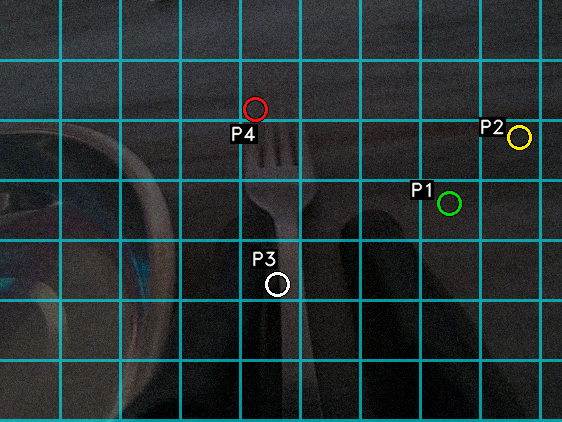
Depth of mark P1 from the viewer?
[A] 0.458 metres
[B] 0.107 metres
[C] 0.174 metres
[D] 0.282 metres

[B] 0.107 metres

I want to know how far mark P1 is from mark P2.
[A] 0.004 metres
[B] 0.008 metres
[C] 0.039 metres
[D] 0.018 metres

[C] 0.039 metres

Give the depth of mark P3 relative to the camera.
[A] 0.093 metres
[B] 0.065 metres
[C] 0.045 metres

[A] 0.093 metres

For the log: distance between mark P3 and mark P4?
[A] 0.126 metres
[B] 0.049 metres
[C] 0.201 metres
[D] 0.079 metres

[D] 0.079 metres

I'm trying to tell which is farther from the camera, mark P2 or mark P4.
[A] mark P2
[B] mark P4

[B] mark P4

